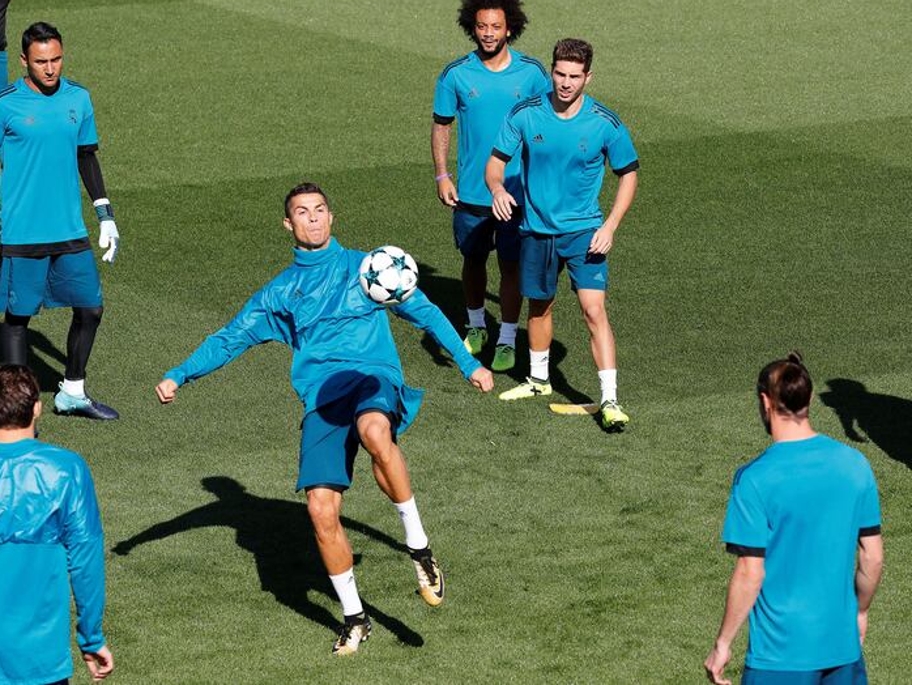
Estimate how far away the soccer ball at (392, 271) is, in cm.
1757.8
